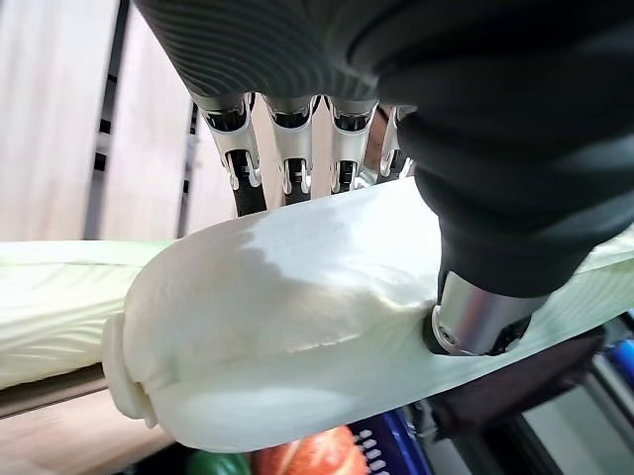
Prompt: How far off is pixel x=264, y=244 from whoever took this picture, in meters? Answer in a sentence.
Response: Along the camera's viewing axis, pixel x=264, y=244 is 0.110 meters out.

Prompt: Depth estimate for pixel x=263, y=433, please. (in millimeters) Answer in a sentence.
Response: Relative to the camera, pixel x=263, y=433 sits at a depth of 103 millimeters.

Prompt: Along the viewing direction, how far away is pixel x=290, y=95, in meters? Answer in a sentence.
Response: From the lens, pixel x=290, y=95 is about 0.081 meters away.

